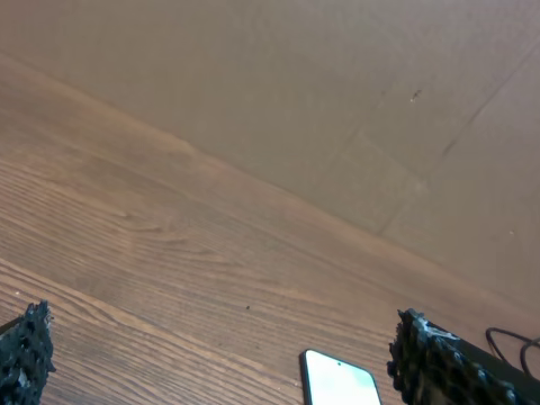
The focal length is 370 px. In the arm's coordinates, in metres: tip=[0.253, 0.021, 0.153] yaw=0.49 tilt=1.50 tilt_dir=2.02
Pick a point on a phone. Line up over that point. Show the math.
Phone: at (340, 384)
Going straight down, the gripper lands: below the picture
Offset right in the picture ~ 0.190 m
Offset up in the picture ~ 0.130 m
Picture right, in the arm's axes = (cos(yaw), sin(yaw)) = (cos(0.49), sin(0.49)) = (0.882, 0.471)
Picture up, in the arm's axes = (-sin(yaw), cos(yaw)) = (-0.471, 0.882)
Move = offset right * picture right + offset up * picture up = 0.190 * (0.882, 0.471) + 0.130 * (-0.471, 0.882) = (0.106, 0.204) m
Target = tip + move = (0.253, 0.021) + (0.106, 0.204) = (0.359, 0.225) m
Length of the move = sqrt(0.106**2 + 0.204**2) = 0.230 m
Lined up already (within 0.02 m)? 0.230 >= 0.02, so no
